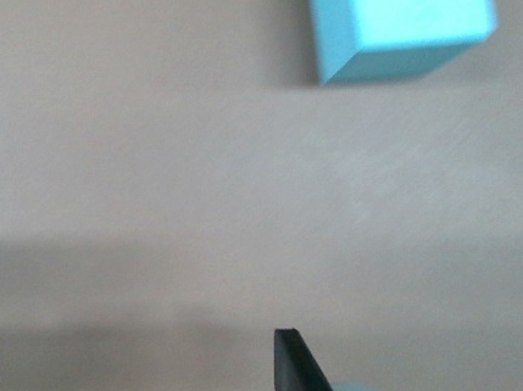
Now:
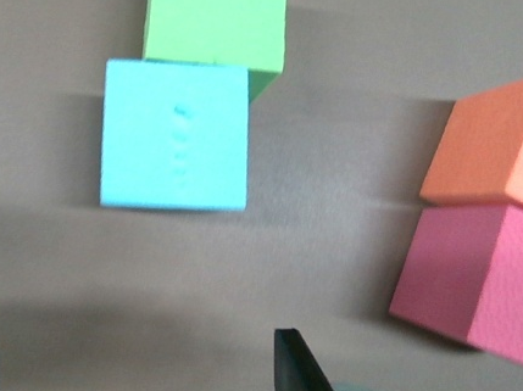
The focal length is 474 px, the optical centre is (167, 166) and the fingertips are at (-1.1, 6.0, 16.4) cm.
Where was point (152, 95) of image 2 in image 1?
out of view
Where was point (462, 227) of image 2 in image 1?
out of view
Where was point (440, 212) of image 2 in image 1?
out of view
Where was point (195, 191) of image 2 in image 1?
[445, 26]
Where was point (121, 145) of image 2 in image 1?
out of view
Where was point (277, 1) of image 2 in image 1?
out of view
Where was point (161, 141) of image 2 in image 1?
out of view
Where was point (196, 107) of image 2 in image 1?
out of view
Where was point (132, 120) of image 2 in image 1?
out of view
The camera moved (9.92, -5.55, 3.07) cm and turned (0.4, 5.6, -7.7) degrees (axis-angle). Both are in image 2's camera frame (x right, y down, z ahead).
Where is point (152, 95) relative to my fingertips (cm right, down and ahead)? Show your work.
In image 1: out of view, so can't triangulate
Depth by eye ≈ 19.2 cm
Right of the camera = (x - centre x) * depth / focal length = (152 - 167) * 19.2 / 474 = -0.6 cm
Down from the camera = (y - centre y) * depth / focal length = (95 - 166) * 19.2 / 474 = -2.9 cm
From the fingertips = (right, down, depth) - fingertips = (-0.6, -2.9, 19.2) - (-1.1, 6.0, 16.4) = (0.5, -8.9, 2.8) cm
Would closing now pinch that exact spot? no
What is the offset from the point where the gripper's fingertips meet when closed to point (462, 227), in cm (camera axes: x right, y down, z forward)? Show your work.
In image 1: out of view, so can't triangulate
Depth by eye ≈ 22.1 cm
Right of the camera ≈ 13.9 cm
Down from the camera ≈ 2.9 cm
From the fingertips = (right, down, depth) - fingertips = (13.9, 2.9, 22.1) - (-1.1, 6.0, 16.4) = (15.0, -3.1, 5.7) cm
Would closing now pinch that exact spot? no
